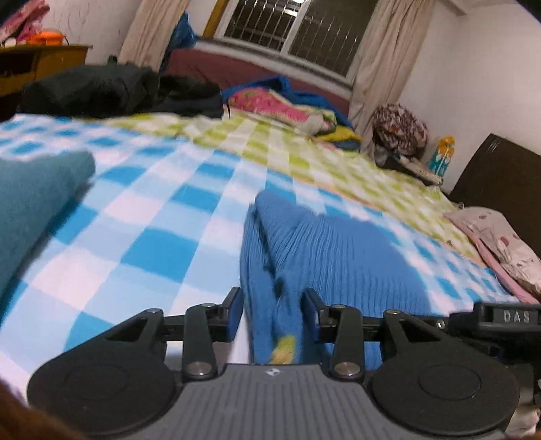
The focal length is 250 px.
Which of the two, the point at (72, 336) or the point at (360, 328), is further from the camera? The point at (72, 336)
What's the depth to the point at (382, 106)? 173.6 cm
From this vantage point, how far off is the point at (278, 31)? 177.8 cm
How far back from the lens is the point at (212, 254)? 21.9 cm
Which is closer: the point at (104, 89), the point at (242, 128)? The point at (104, 89)
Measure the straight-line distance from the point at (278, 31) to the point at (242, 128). 186.2 cm
